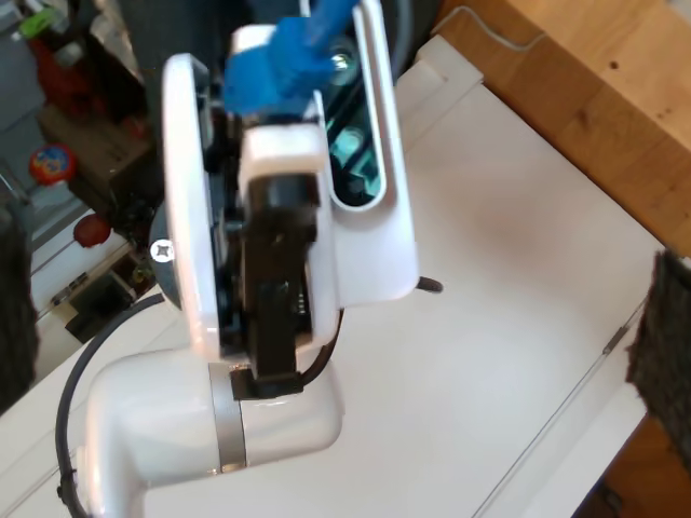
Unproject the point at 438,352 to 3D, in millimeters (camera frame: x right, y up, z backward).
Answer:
(211, -236, -1626)

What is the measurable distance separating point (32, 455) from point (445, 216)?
3.695 feet

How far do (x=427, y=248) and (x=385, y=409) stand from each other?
440 millimetres

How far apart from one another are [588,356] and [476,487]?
485 mm

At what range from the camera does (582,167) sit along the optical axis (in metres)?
2.014

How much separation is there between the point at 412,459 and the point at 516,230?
2.315 feet

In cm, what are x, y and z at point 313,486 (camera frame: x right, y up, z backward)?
(-8.7, -50.3, -144.7)

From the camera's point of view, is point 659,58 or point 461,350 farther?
point 461,350

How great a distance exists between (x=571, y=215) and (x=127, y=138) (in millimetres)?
2700

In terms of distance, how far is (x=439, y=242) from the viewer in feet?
5.742

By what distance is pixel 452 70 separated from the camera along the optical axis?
198.4 centimetres

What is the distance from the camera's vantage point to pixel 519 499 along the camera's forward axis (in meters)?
1.554

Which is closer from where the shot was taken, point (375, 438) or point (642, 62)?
point (642, 62)

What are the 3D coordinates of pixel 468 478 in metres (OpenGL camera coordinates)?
(0.266, -0.515, -1.533)

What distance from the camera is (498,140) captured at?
76.38 inches

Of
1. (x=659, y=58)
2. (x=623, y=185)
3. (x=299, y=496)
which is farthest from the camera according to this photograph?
(x=623, y=185)

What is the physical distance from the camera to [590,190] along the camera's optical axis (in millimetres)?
1972

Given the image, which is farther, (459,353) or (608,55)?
(459,353)

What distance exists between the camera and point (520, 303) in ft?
5.743

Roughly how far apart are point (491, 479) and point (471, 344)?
1.053 feet

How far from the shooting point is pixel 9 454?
1322mm

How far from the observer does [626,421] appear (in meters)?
1.704

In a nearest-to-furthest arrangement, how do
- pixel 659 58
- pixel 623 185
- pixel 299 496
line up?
pixel 659 58
pixel 299 496
pixel 623 185
